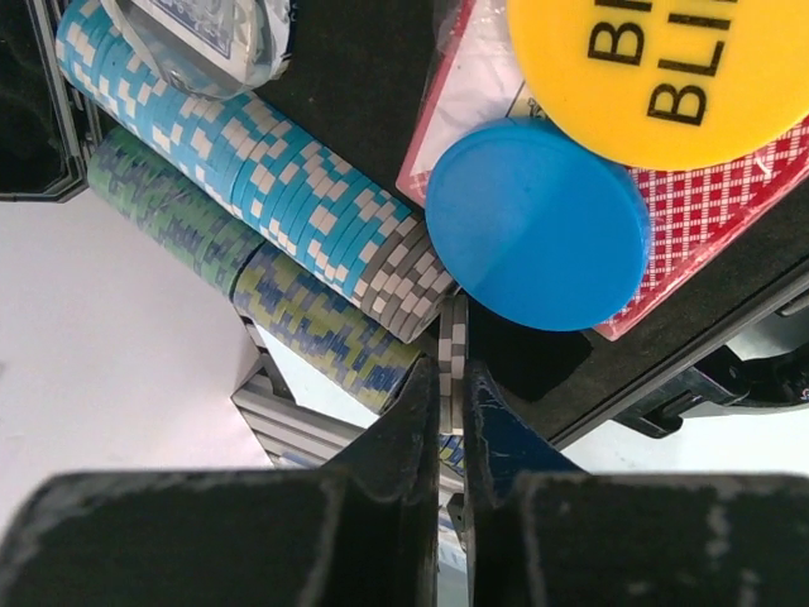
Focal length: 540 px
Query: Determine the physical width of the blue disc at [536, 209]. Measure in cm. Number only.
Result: 4.9
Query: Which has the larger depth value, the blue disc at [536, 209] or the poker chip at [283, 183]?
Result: poker chip
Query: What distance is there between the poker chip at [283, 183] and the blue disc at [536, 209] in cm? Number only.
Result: 7.4
